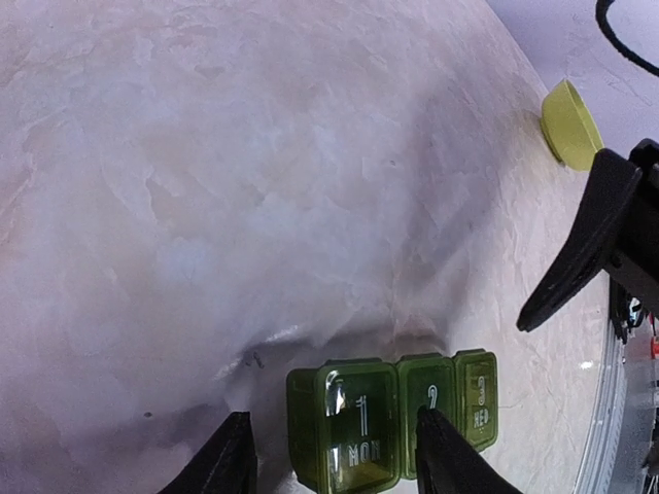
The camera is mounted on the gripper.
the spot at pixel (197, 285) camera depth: 0.10 meters
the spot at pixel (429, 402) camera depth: 0.11 meters
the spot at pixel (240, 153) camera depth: 0.12 meters
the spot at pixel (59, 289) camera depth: 0.08 meters
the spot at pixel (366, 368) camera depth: 0.10 meters
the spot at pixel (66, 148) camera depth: 0.09 meters
